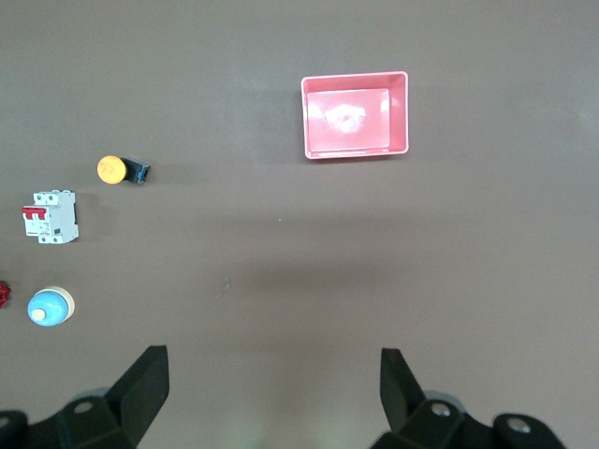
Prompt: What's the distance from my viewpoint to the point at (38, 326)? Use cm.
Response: 61.8 centimetres

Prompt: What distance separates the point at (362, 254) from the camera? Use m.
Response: 0.602 metres

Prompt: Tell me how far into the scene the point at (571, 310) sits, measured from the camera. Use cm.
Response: 62.5 centimetres

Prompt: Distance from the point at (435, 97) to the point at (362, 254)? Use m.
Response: 0.273 metres

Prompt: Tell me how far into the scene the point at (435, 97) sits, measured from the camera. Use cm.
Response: 55.9 centimetres

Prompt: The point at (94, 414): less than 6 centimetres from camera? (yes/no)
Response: no

